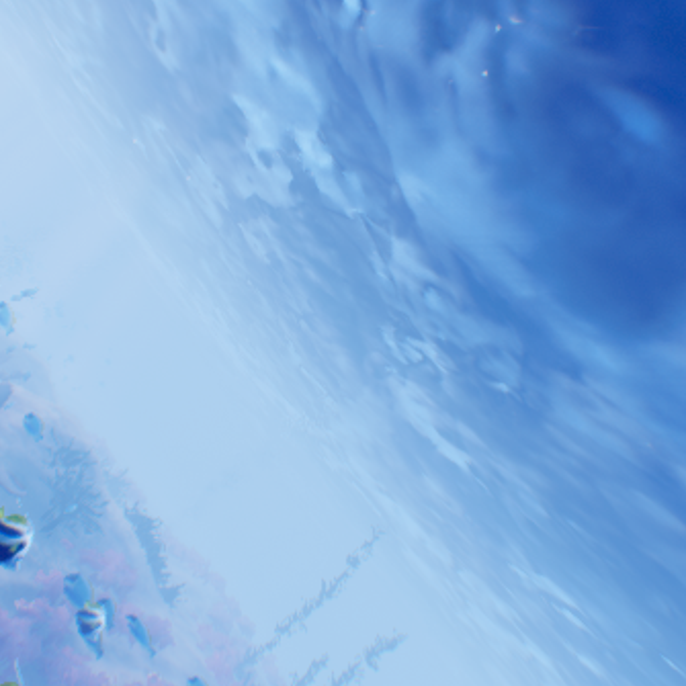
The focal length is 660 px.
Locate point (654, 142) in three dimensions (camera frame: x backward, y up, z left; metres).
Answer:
(-8.36, 2.57, -3.87)

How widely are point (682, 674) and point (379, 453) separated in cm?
1624

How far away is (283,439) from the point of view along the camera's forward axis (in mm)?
67830

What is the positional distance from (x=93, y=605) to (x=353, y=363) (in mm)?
17751

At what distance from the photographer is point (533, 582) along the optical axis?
26.0 meters

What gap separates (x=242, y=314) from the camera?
4108cm

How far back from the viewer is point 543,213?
11.0m

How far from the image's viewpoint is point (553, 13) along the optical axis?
8145mm

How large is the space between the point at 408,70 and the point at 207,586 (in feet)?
94.3

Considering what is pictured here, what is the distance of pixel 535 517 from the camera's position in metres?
21.1

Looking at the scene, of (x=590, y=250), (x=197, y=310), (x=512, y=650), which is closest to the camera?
(x=590, y=250)

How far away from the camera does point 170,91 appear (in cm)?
2319

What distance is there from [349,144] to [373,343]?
9361 mm

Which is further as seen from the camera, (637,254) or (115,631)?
(115,631)

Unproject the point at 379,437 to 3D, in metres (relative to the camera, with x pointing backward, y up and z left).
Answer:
(-31.44, -4.18, -1.57)

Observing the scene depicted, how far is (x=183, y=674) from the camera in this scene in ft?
67.5

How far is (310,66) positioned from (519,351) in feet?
25.5

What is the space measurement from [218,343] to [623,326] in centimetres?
5393

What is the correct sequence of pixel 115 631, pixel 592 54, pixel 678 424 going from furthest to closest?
pixel 115 631, pixel 678 424, pixel 592 54

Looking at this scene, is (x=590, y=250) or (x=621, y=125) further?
(x=590, y=250)

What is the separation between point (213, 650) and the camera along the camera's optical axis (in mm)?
25324

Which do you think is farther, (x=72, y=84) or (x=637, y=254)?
(x=72, y=84)

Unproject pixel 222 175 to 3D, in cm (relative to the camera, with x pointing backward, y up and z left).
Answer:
(-2482, 668, 479)
